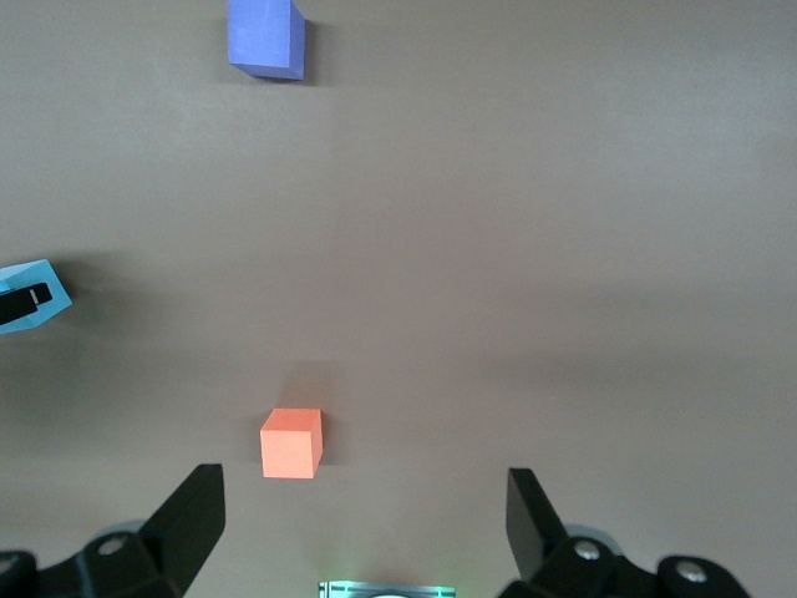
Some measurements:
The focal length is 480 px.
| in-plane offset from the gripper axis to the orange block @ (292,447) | Left 0.114 m and down 0.158 m |
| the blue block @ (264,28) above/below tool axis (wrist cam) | Up 0.283 m |
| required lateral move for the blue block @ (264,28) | Left |
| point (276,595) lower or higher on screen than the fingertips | Lower |
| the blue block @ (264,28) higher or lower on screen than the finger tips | Higher |
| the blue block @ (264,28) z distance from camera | 0.454 m |
